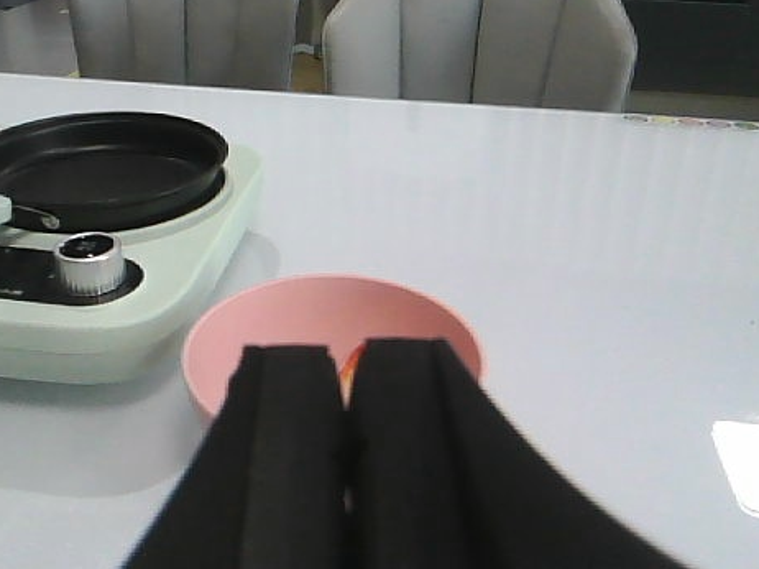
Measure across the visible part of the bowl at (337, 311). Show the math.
Physical size ≈ 13.4 cm
Edges: (182, 356), (459, 317)
Size in the image = sqrt((459 - 182)^2 + (356 - 317)^2) = 280 px
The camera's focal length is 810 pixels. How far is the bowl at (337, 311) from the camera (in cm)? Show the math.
Depth = focal length * physical size / size in the image = 810 * 13.4 / 280 = 38.8 cm
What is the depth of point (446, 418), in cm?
9.5
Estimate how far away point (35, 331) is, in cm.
37.3
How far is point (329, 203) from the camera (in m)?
0.65
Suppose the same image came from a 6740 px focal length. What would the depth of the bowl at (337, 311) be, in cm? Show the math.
Depth = focal length * physical size / size in the image = 6740 * 13.4 / 280 = 322.6 cm
